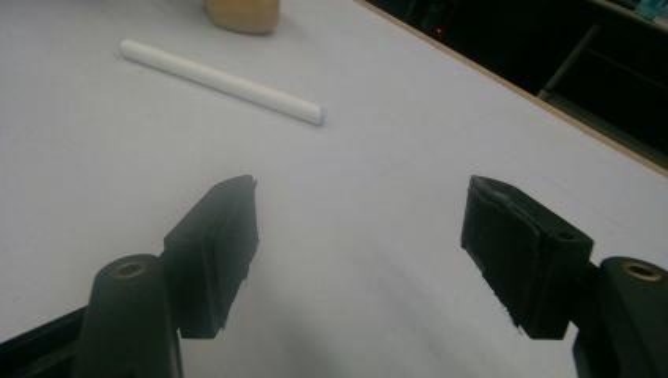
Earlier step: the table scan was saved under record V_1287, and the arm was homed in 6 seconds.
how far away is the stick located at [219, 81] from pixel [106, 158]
9.2 centimeters
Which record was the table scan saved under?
V_1287
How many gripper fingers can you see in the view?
There are two gripper fingers in view.
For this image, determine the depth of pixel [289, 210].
17.4 centimeters
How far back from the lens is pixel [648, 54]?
121.6 centimeters
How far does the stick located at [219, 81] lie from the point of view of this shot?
22.9 centimeters
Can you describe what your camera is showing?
Two dark gripper fingers are open over a white tabletop, with a thin white rod lying beyond them and the base of a tan object at the top edge.
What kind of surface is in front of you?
A plain white tabletop
